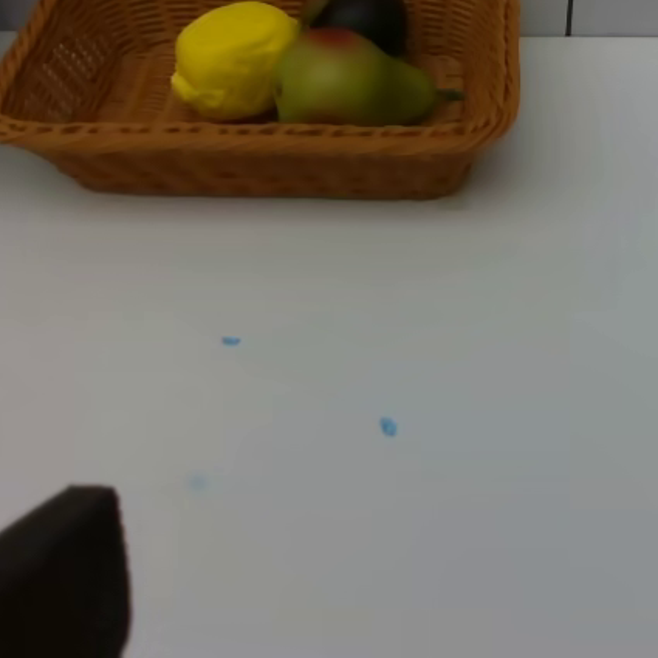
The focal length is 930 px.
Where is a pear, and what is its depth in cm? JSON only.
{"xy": [335, 78], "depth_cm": 50.8}
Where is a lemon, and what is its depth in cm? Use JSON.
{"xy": [228, 53], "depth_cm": 53.2}
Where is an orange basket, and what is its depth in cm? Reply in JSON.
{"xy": [76, 93], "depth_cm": 58.5}
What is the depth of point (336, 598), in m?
0.383
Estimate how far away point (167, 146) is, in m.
0.489
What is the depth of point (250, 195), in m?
0.554
